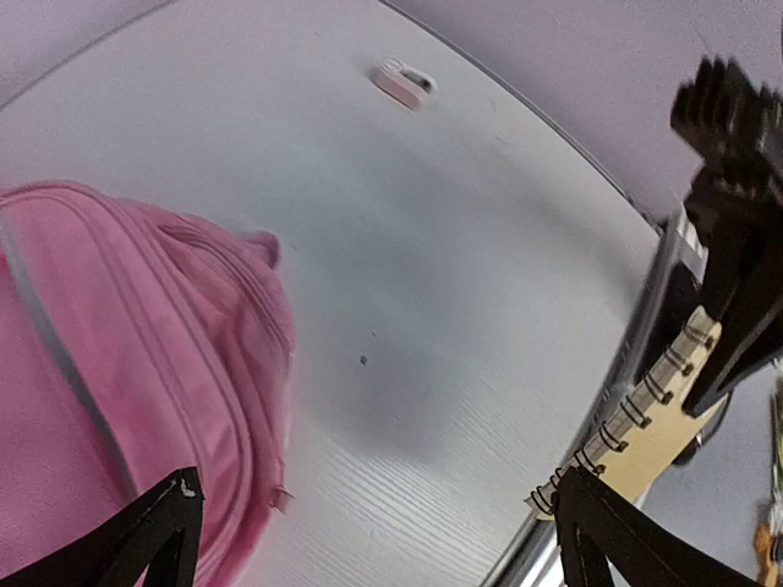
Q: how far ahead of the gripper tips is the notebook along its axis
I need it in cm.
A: Looks like 3.3 cm.
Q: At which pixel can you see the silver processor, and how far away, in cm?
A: I can't find the silver processor in this picture.
